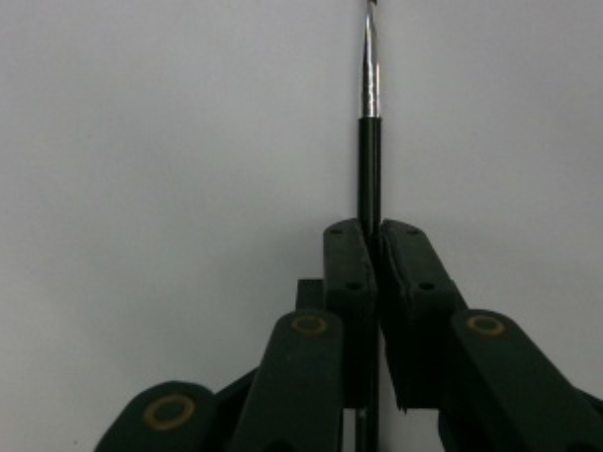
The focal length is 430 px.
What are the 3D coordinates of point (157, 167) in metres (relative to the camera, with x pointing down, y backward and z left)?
(-0.015, -0.115, 0.037)

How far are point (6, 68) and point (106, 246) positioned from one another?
54 mm

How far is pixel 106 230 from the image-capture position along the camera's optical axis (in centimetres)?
11.5

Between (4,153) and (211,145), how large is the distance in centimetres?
5.3

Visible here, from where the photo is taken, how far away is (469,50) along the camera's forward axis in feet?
0.36

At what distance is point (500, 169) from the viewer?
0.11m

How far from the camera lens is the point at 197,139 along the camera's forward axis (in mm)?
114

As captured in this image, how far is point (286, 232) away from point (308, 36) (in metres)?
0.05

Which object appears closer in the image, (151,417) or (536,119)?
(151,417)

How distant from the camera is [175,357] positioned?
0.11 meters

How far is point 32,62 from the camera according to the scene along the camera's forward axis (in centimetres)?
11.8

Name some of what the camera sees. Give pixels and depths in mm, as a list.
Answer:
- thin paintbrush (369, 141): 110 mm

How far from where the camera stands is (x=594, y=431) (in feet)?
0.15

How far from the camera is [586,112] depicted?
0.11m

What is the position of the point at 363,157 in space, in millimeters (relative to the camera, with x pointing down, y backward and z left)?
(-18, -110, -16)

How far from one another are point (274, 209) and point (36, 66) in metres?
0.07

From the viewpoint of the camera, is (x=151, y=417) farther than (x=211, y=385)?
No
